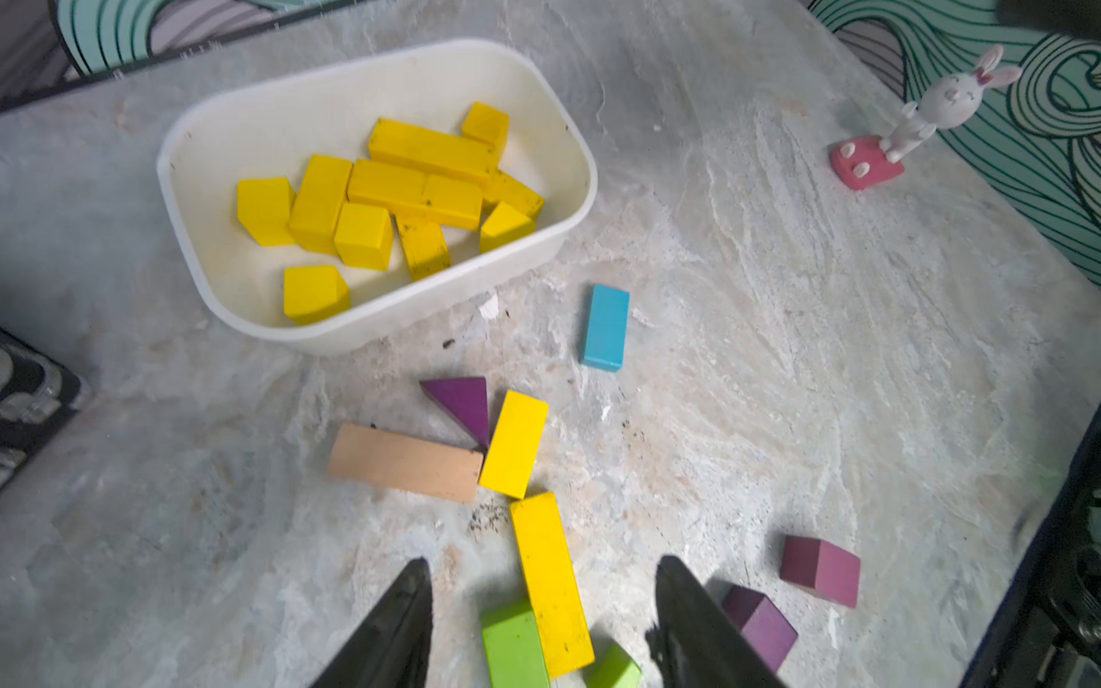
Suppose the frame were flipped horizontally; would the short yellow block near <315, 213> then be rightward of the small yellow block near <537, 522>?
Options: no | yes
yes
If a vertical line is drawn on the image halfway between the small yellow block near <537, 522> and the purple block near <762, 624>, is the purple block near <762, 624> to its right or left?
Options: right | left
right
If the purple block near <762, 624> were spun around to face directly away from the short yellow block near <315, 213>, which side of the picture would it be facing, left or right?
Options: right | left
right
